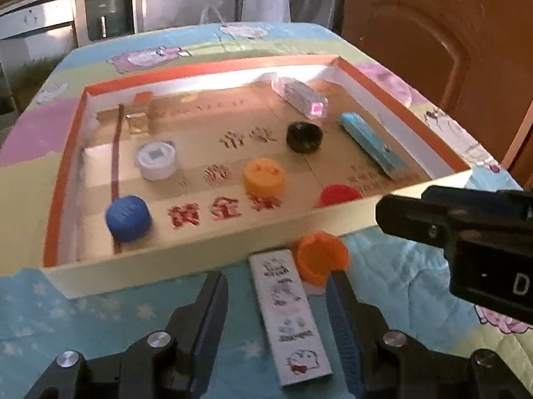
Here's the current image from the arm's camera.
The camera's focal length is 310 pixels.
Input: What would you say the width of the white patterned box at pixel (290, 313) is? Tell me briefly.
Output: It measures about 2.5cm.
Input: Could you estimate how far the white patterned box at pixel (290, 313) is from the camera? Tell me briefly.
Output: Estimated at 15.2cm.
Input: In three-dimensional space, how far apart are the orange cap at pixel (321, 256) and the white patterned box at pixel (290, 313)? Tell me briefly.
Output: That's roughly 4.2cm.
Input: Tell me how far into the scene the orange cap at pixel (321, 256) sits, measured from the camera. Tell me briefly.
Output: The depth is 17.9cm.
